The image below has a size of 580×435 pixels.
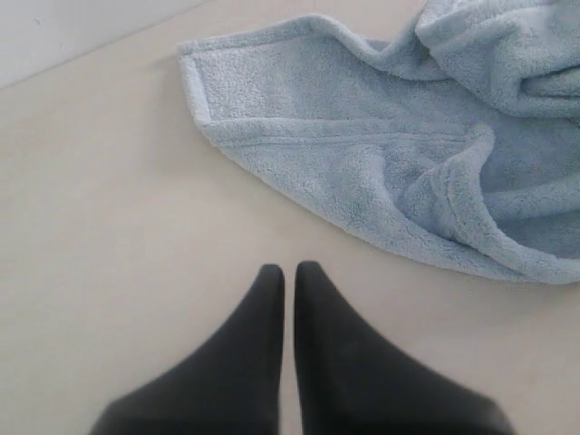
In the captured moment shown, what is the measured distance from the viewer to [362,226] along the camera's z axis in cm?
32.7

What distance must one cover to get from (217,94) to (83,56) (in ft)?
0.53

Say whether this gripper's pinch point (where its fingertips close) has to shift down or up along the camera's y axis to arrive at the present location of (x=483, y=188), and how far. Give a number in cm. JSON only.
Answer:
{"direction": "up", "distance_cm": 3.9}

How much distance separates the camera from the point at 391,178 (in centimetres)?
34.4

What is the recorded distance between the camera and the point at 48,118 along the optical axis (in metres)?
0.42

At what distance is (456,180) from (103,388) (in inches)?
10.47

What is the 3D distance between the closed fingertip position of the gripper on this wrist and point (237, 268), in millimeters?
207

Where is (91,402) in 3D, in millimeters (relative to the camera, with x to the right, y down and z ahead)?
(-125, 130, 285)

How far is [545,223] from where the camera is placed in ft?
1.04

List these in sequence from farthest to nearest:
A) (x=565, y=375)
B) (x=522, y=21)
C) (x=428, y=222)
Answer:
1. (x=522, y=21)
2. (x=428, y=222)
3. (x=565, y=375)

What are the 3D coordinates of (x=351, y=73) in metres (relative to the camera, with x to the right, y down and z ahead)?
(0.058, -0.113, 0.410)

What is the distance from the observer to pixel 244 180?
1.186 ft

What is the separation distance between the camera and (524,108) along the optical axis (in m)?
0.36

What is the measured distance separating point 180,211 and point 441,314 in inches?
8.06

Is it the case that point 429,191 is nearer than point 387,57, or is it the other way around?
point 429,191

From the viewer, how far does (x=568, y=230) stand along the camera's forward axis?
1.027ft

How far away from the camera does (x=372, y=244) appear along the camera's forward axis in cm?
32.2

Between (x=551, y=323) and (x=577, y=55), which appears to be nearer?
(x=551, y=323)

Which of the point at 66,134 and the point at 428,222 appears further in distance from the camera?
the point at 66,134

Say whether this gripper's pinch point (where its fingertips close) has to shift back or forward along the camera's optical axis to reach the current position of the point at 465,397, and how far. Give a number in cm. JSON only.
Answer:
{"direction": "back", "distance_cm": 6.2}

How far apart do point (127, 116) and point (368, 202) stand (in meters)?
0.23

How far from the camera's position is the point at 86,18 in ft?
1.43

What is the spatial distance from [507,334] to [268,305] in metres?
0.25

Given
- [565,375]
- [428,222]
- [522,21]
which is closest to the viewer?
[565,375]

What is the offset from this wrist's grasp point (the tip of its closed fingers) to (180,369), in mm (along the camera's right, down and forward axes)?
(-18, -6, -53)

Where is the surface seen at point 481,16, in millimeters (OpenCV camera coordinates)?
(157, -146, 365)

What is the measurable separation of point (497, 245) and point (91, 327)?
0.905ft
